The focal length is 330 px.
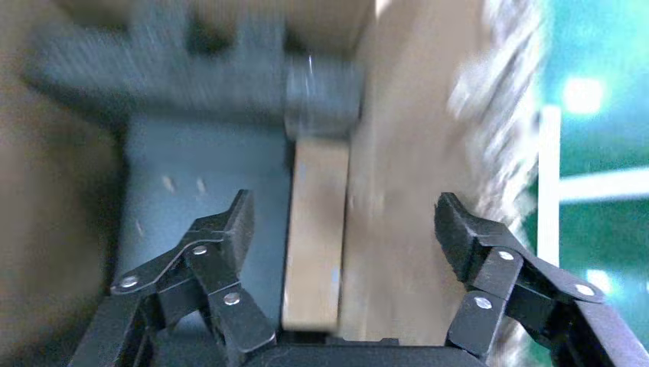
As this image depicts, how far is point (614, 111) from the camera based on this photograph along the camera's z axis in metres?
0.345

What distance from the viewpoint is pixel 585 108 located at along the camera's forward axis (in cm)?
34.4

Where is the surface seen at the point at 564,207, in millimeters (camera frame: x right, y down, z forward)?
(238, 20, 331)

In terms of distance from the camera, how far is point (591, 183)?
0.335 meters

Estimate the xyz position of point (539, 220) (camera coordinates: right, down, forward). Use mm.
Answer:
(211, 33, 327)

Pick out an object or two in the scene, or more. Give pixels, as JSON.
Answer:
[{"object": "box", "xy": [315, 230]}]

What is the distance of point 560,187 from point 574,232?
0.046 meters

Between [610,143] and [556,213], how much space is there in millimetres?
96

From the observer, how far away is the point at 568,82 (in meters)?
0.346

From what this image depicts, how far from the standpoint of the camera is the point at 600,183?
33.6 centimetres

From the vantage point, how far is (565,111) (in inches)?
13.49

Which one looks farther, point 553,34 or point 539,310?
point 553,34

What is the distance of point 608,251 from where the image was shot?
32.9cm

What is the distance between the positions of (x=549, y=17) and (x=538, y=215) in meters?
0.214

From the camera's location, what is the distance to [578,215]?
331 mm

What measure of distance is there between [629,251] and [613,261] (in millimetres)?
20
